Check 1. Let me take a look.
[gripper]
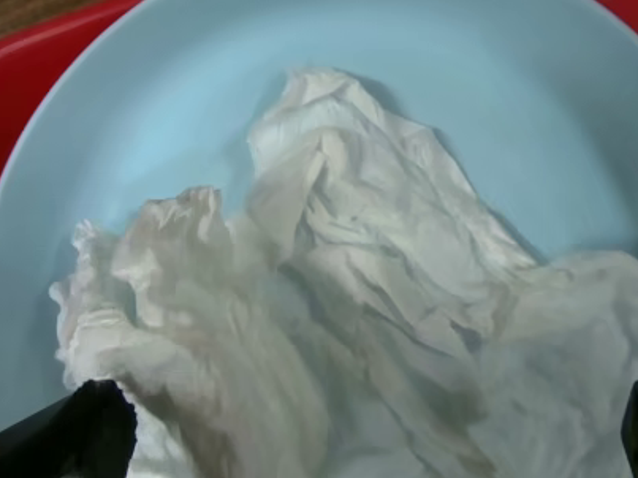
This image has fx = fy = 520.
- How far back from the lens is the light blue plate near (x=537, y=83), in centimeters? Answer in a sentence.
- The depth of the light blue plate near (x=537, y=83) is 12.9 cm.
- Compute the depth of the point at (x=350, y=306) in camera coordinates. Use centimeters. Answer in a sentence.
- Seen from the camera, the point at (x=350, y=306) lies at a depth of 13.6 cm.
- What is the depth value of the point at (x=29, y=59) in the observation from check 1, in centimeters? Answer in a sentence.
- Seen from the camera, the point at (x=29, y=59) in the observation from check 1 lies at a depth of 14.2 cm.
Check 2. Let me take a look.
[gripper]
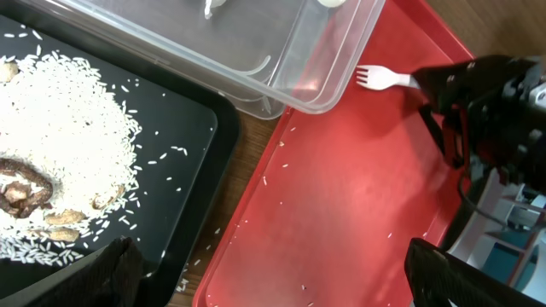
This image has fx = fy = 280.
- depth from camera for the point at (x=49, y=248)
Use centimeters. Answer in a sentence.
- The z-distance from the camera to the point at (x=49, y=248) is 21.6 cm.
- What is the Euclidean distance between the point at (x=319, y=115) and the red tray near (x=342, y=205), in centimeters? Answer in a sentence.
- The Euclidean distance from the point at (x=319, y=115) to the red tray near (x=342, y=205) measures 10.9 cm.
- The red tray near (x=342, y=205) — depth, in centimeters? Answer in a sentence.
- In camera coordinates, the red tray near (x=342, y=205) has a depth of 32.0 cm.
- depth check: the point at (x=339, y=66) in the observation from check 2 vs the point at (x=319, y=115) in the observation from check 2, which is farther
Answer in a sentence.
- Of the pair the point at (x=339, y=66) in the observation from check 2 and the point at (x=319, y=115) in the observation from check 2, the one farther out is the point at (x=319, y=115) in the observation from check 2.
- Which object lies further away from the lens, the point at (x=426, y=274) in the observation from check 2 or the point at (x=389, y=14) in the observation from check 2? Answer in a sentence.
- Of the point at (x=426, y=274) in the observation from check 2 and the point at (x=389, y=14) in the observation from check 2, the camera is farther from the point at (x=389, y=14) in the observation from check 2.
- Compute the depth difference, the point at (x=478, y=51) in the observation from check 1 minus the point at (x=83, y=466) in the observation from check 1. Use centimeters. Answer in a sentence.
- The point at (x=478, y=51) in the observation from check 1 sits deeper in the scene than the point at (x=83, y=466) in the observation from check 1, by 4.4 cm.
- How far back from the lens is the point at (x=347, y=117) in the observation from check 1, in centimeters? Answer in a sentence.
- The camera is separated from the point at (x=347, y=117) in the observation from check 1 by 14.0 cm.
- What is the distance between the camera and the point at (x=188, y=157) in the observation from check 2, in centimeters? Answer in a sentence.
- The distance between the lens and the point at (x=188, y=157) in the observation from check 2 is 24.6 cm.
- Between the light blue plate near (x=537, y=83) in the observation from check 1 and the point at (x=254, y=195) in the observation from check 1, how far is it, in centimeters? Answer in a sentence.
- The estimated distance from the light blue plate near (x=537, y=83) in the observation from check 1 to the point at (x=254, y=195) in the observation from check 1 is 8.2 cm.
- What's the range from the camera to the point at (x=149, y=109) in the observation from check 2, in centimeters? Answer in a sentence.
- The point at (x=149, y=109) in the observation from check 2 lies at roughly 22.6 cm from the camera.
